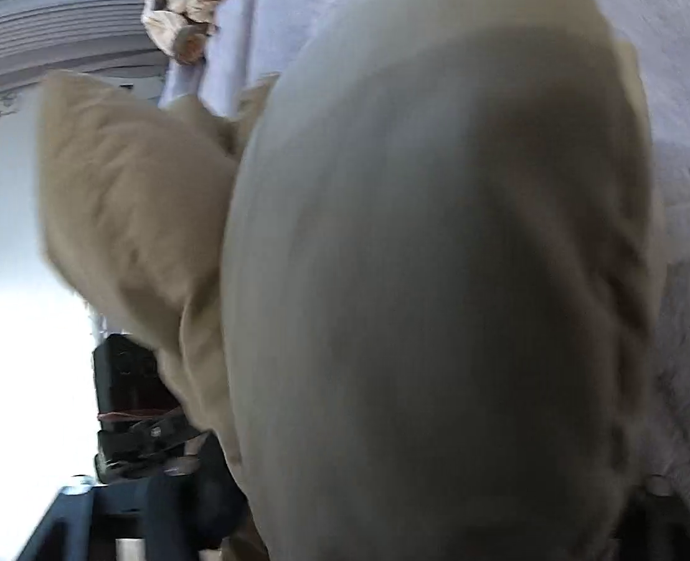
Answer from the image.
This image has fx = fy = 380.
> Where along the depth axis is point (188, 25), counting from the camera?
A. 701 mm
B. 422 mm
A. 701 mm
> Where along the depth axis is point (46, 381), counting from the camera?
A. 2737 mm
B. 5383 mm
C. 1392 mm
C. 1392 mm
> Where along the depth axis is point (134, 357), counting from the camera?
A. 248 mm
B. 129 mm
A. 248 mm
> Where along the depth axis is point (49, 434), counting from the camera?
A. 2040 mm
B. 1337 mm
B. 1337 mm
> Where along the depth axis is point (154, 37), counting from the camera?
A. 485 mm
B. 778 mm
B. 778 mm
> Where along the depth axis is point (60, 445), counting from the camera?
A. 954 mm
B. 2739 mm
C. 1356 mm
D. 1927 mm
C. 1356 mm
